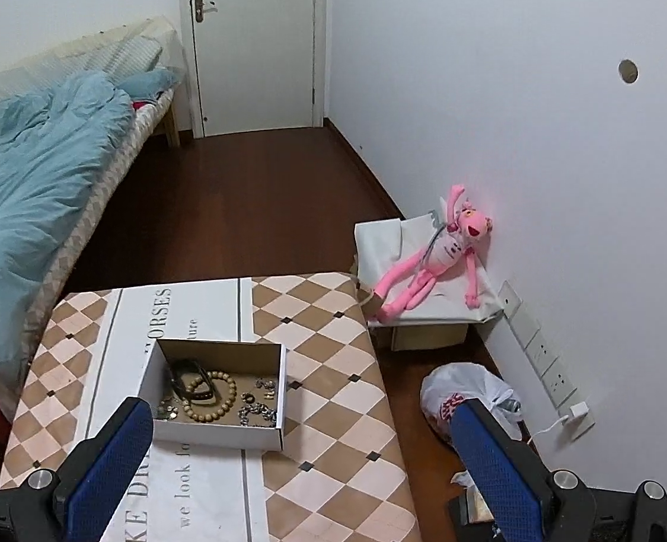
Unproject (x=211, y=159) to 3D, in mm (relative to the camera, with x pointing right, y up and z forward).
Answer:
(-740, 705, 2113)

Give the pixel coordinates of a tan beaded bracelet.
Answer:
[213,398]

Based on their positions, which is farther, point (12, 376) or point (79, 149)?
point (79, 149)

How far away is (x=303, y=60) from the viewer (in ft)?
7.230

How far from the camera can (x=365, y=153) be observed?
190.2 centimetres

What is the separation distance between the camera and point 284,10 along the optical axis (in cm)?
193.6

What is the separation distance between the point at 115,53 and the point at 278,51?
107.7 centimetres

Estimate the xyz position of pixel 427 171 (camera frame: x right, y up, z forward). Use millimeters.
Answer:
(341, 357, 1253)

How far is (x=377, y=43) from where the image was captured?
142.9 cm

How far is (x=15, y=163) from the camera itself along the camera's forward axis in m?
0.863

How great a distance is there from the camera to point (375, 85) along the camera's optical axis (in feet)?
5.159

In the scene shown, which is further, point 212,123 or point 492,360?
point 212,123

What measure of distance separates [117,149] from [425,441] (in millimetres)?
1389

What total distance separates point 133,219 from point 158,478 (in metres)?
1.523

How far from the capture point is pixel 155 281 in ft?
4.166

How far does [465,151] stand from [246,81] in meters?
1.815

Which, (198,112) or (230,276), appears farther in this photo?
(198,112)

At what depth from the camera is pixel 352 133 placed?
2046 millimetres
